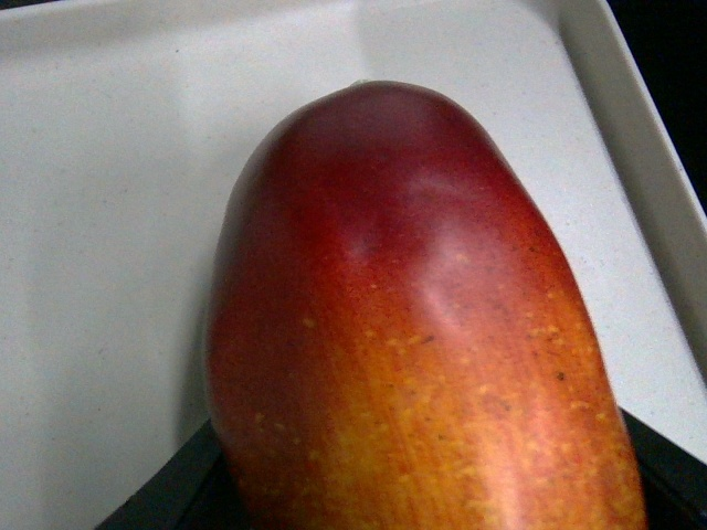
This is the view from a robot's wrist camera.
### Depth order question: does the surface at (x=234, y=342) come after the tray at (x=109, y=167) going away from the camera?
no

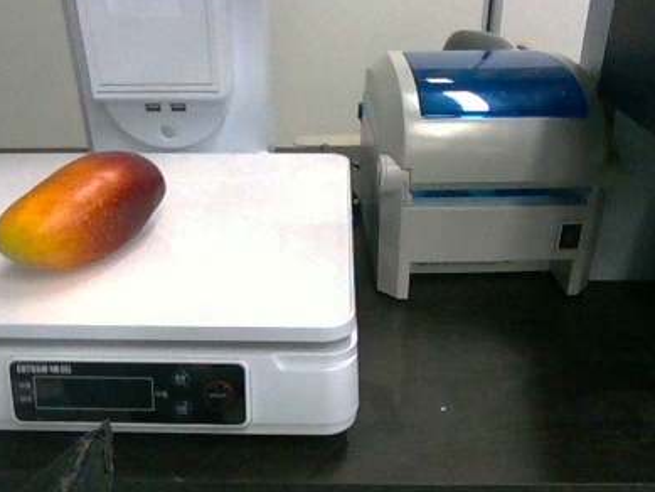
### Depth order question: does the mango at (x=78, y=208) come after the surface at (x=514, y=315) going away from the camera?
no

